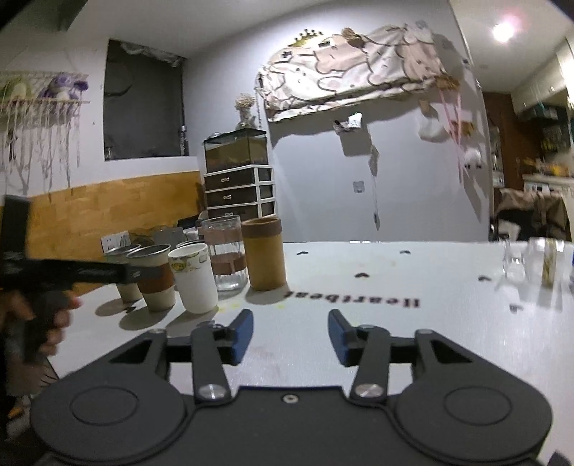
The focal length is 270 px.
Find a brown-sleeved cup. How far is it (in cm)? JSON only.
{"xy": [262, 233], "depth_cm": 45.2}
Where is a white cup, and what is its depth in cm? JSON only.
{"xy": [190, 262], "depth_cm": 37.3}
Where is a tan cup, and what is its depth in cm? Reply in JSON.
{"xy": [158, 291], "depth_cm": 40.9}
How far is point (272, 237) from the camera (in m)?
0.457
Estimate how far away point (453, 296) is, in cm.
34.9
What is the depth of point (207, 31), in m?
1.220
